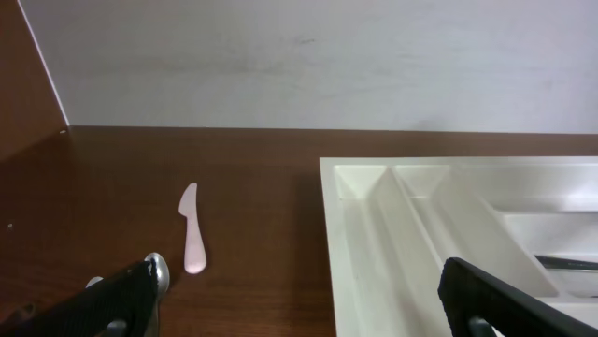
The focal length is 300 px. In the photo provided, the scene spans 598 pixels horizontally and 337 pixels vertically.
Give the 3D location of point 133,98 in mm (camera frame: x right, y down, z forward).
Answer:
(-339, -143, 611)

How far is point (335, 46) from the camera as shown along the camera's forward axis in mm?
544

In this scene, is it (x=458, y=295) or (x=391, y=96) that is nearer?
(x=458, y=295)

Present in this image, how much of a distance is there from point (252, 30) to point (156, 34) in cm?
17.9

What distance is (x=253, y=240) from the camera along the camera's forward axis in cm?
34.7

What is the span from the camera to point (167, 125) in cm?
63.4

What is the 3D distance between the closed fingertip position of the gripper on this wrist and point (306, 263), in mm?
231

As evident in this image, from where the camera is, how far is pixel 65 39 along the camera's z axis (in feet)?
1.858

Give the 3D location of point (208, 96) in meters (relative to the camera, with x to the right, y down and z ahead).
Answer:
(-0.181, -0.143, 0.601)

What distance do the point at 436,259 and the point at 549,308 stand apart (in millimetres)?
249

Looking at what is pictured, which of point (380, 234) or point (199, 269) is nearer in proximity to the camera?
point (199, 269)

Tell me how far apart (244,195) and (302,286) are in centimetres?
17.3

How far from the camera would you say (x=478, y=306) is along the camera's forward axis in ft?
0.252

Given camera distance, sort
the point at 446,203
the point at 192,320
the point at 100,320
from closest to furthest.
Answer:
the point at 100,320
the point at 192,320
the point at 446,203

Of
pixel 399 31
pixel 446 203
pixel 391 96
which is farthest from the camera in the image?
pixel 391 96

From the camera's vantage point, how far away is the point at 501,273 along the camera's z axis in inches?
11.22

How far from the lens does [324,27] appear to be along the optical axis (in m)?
0.530

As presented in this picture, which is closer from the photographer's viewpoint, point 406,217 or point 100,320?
point 100,320

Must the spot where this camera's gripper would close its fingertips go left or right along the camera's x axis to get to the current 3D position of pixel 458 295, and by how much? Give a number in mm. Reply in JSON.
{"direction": "right", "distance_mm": 46}

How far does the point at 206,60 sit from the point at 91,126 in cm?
30.8

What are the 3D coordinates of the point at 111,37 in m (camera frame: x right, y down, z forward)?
(-0.351, -0.244, 0.559)

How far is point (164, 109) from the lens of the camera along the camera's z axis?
0.618 metres

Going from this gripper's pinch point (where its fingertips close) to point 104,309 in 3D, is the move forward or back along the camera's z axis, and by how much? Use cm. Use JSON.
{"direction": "back", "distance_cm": 2.4}

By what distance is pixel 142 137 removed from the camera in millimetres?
597

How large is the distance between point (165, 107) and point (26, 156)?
0.250 m

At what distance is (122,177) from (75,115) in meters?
0.290

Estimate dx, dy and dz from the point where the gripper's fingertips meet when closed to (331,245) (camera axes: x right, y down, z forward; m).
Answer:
(0.029, 0.035, 0.179)
